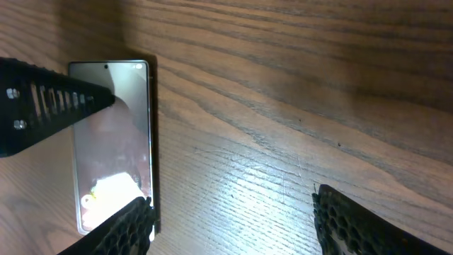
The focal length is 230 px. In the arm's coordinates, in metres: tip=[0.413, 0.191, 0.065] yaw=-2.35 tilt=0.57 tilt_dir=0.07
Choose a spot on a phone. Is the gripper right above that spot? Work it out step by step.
Phone: pixel (115, 151)
Spot straight below the gripper: (269, 170)
Offset right in the image ~ -0.144 m
Offset up in the image ~ 0.003 m
Image right, in the arm's axes = (cos(yaw), sin(yaw)) = (cos(-2.35), sin(-2.35)) = (-0.703, -0.711)
Image up, in the arm's axes = (-sin(yaw), cos(yaw)) = (0.711, -0.703)
Move = offset right * image right + offset up * image up = -0.144 * (-0.703, -0.711) + 0.003 * (0.711, -0.703) = (0.103, 0.100) m
Target = tip + move = (0.413, 0.191) + (0.103, 0.100) = (0.516, 0.291) m
Distance to move = sqrt(0.103**2 + 0.100**2) = 0.144 m
Lined up (within 0.02 m)? 0.144 >= 0.02, so no
